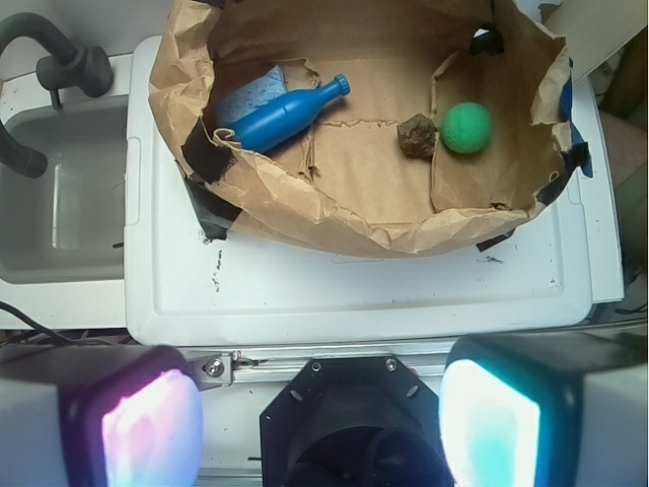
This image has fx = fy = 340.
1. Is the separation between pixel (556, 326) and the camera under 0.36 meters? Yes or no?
Yes.
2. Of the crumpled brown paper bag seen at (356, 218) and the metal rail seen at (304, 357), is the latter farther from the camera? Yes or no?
Yes.
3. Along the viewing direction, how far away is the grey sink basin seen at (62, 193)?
About 0.379 meters.
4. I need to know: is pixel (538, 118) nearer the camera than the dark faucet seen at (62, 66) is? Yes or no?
Yes.
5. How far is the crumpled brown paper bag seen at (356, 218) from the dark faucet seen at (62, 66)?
About 0.321 meters.
